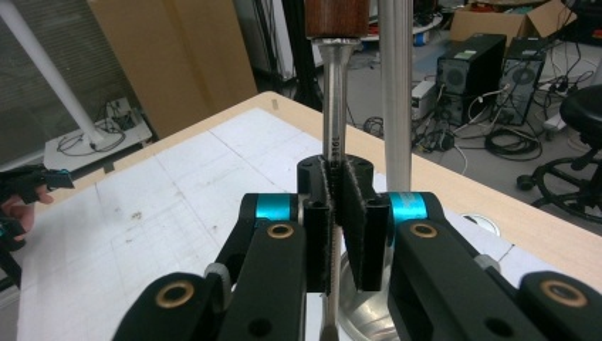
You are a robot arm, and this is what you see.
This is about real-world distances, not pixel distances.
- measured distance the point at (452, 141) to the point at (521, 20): 1.10 meters.
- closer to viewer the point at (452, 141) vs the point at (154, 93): The point at (452, 141).
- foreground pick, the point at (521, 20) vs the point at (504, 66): The point at (504, 66).
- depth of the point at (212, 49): 1.87 meters.
